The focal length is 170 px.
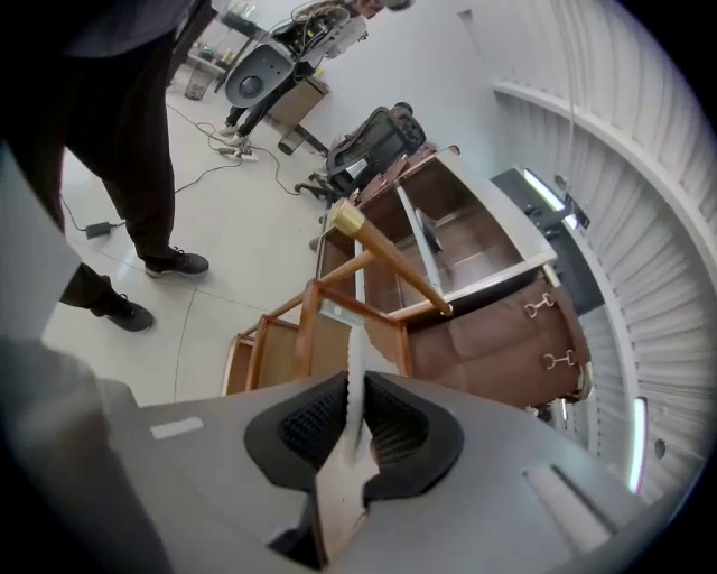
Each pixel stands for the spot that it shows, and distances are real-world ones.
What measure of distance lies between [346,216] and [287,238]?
110.1cm

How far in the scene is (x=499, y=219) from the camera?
0.383m

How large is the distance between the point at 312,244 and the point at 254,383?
3.533 feet

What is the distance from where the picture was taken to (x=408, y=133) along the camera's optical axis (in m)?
0.890

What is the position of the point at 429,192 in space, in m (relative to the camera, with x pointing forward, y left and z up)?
(0.873, -0.409, 0.553)

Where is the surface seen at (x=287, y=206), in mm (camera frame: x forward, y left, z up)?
(1221, 577, 640)

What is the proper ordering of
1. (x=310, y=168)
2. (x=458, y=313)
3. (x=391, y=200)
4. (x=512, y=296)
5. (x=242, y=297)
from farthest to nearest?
(x=310, y=168)
(x=391, y=200)
(x=242, y=297)
(x=458, y=313)
(x=512, y=296)

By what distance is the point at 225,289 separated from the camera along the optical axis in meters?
0.701

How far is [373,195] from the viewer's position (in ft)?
2.974

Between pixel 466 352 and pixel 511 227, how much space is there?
13.97 inches

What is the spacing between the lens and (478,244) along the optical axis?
80.7 centimetres

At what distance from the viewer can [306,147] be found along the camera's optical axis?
1.822 meters

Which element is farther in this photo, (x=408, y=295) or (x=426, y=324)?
(x=408, y=295)

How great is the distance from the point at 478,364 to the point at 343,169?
1424mm

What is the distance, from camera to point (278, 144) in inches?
54.23

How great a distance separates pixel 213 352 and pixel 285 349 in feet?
1.603

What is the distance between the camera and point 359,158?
110.1 centimetres

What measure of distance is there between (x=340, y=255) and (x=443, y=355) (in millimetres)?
961

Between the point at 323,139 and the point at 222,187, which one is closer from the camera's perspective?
the point at 222,187

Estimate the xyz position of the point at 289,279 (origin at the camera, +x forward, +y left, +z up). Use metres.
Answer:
(1.015, 0.438, 0.044)

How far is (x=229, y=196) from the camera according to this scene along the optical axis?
2.755 ft

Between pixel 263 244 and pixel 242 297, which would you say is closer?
pixel 242 297

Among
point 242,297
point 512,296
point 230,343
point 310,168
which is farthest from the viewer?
point 310,168
